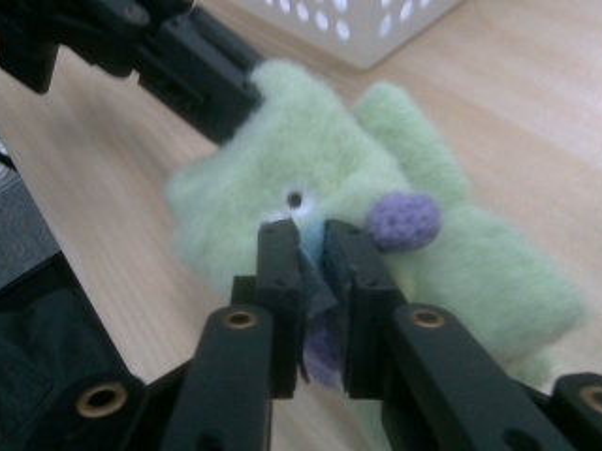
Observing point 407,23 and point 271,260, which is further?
point 407,23

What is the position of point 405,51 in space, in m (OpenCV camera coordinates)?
(0.055, -0.093, 0.223)

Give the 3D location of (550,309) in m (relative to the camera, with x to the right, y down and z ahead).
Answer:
(0.060, 0.020, 0.104)

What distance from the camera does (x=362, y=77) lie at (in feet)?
0.71

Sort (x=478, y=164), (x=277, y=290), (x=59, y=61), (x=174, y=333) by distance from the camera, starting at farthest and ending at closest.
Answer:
(x=59, y=61) → (x=478, y=164) → (x=174, y=333) → (x=277, y=290)

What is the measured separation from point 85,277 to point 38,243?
1.01 m

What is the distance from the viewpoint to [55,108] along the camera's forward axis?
24.1 centimetres

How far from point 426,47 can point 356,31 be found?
0.05 metres

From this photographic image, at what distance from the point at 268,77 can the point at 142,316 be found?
0.10m

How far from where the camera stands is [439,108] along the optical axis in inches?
7.81

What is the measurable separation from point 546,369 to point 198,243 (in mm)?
90

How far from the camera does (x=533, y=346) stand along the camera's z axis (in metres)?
0.10

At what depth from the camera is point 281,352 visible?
0.240 ft

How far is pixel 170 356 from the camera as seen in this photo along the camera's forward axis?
14.9 cm

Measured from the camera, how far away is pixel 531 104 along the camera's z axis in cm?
19.2

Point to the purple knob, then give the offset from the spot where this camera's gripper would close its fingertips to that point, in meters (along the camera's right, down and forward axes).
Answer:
(405, 220), offset (0.021, -0.007, -0.026)

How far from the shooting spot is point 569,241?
6.10 inches
